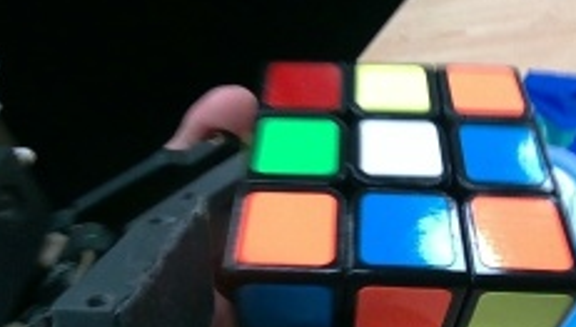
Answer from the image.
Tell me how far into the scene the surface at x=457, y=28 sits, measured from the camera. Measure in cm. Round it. 45cm
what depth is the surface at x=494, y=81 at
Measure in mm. 108mm
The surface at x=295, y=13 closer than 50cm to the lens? no
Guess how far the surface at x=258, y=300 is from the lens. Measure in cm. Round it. 9cm
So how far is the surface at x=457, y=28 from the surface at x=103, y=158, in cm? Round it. 72cm
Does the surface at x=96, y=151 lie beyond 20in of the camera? yes
